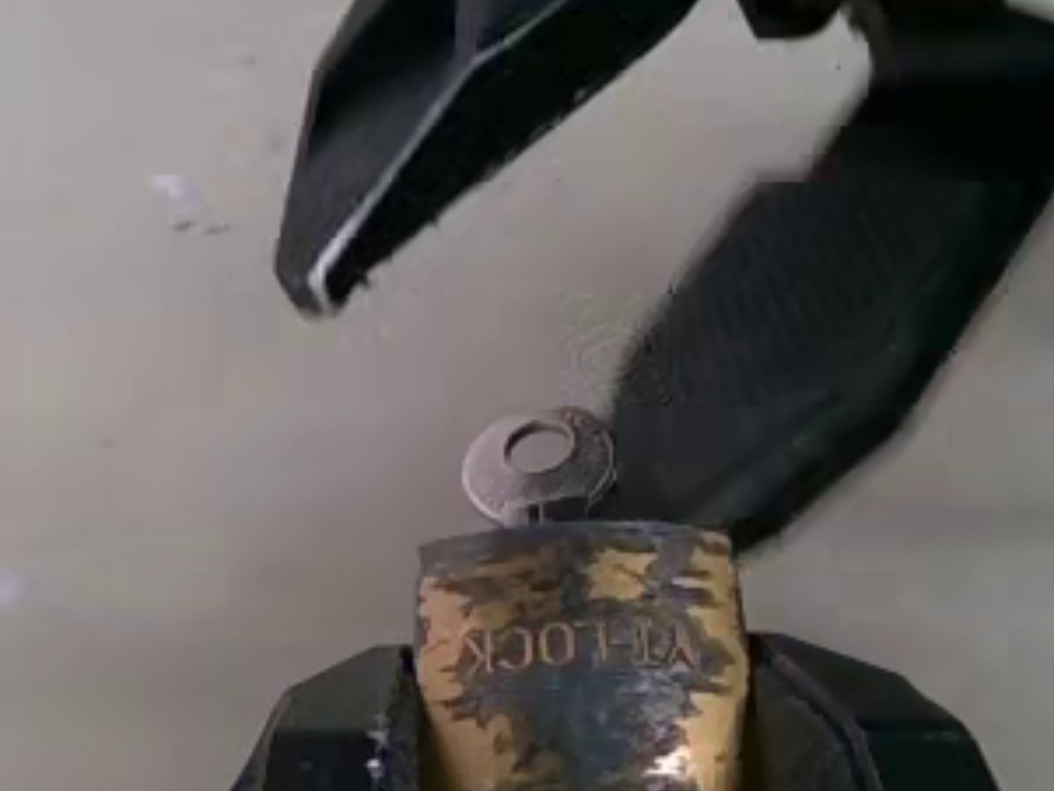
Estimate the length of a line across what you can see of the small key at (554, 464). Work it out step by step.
Physical span ≈ 1.2 cm
Opposite edges: (459, 471), (613, 460)
Span in the image = √((613 − 459)² + (471 − 460)²) = 154 px
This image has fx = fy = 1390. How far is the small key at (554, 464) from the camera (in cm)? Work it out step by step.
Depth = focal length × physical span / span in the image = 1390 × 1.2 / 154 = 10.8 cm
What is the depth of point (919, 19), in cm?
12.7
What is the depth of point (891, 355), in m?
0.113
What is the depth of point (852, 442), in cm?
11.4
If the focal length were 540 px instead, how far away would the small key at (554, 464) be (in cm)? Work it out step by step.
Depth = focal length × physical span / span in the image = 540 × 1.2 / 154 = 4.2 cm
